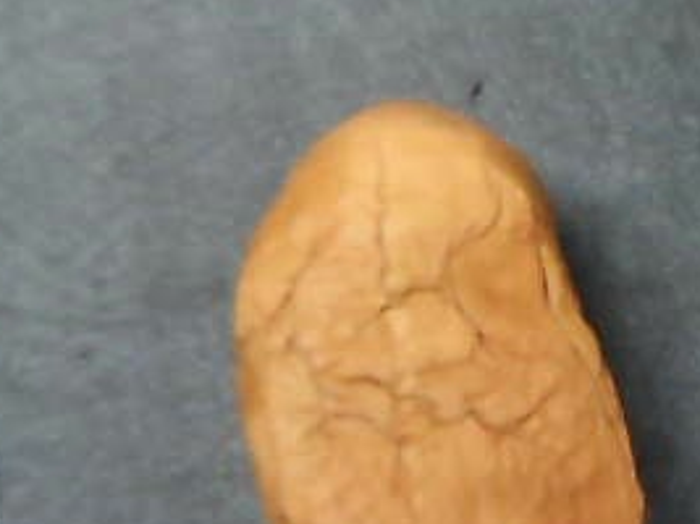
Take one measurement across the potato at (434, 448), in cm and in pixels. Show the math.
Actual size: about 4.7 cm
Edges: (257, 486), (621, 409)
Size in the image = sqrt((621 - 257)^2 + (486 - 409)^2) = 372 px
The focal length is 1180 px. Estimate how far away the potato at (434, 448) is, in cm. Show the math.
Distance from the camera = focal length * actual size / size in the image = 1180 * 4.7 / 372 = 14.9 cm
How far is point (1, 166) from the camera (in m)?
0.207
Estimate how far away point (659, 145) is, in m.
0.208
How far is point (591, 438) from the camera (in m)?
0.146
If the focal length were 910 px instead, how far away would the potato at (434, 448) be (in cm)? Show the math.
Distance from the camera = focal length * actual size / size in the image = 910 * 4.7 / 372 = 11.5 cm
